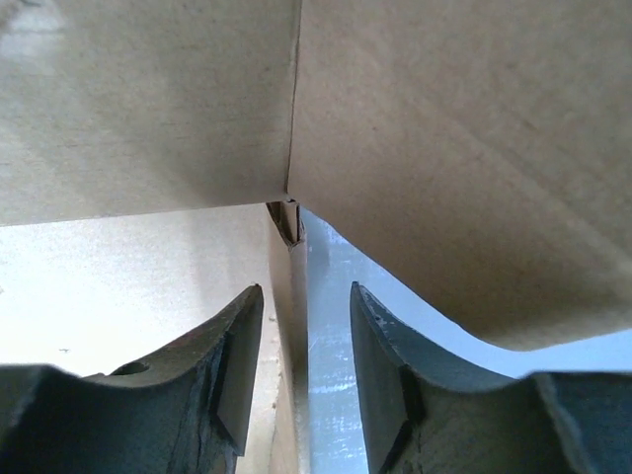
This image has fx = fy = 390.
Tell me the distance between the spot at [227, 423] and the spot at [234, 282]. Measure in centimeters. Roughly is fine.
9

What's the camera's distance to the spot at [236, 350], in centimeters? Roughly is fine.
10

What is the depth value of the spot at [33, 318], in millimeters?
157

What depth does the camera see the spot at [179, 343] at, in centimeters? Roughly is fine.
9

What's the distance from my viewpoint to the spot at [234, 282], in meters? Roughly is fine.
0.17

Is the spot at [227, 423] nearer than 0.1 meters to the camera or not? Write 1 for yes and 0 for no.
1

